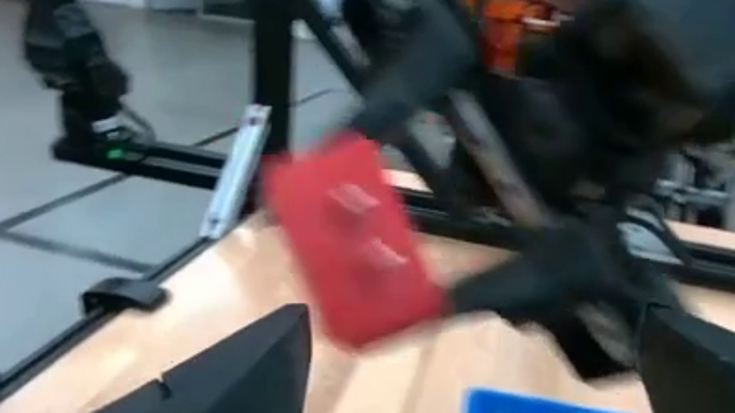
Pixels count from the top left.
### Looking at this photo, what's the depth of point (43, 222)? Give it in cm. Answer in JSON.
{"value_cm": 247.7}

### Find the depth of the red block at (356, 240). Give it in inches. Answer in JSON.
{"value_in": 5.6}

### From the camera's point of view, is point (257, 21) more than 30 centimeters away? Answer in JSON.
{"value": true}

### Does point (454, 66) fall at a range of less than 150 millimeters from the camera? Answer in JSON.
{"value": false}

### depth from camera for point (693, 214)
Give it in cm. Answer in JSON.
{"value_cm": 200.6}

